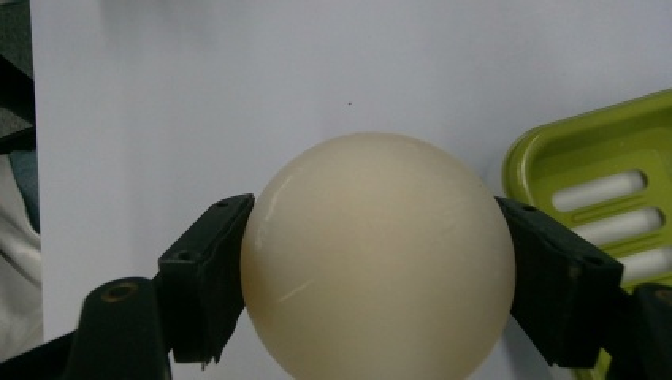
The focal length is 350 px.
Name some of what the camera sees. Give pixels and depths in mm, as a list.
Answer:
- soap [379,257]: 70 mm
- green dish [603,206]: 148 mm

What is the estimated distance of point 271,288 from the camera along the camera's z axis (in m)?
0.07

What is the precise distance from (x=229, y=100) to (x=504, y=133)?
0.14 m

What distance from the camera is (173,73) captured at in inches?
7.33

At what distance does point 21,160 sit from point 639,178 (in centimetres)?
45.3

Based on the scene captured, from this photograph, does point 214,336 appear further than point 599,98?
No

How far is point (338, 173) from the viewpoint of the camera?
74 mm

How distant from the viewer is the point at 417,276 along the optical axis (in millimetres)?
70

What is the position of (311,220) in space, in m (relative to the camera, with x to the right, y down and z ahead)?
(-0.005, 0.006, 0.073)

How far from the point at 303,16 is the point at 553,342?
0.594 feet

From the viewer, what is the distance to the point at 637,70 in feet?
0.54

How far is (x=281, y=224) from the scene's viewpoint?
0.244 feet

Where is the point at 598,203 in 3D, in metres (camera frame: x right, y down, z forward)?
(0.115, 0.005, 0.149)

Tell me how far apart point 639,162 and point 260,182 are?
17.2cm

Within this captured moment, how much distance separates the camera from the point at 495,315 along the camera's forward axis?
0.07 m

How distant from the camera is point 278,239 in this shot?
0.07 meters
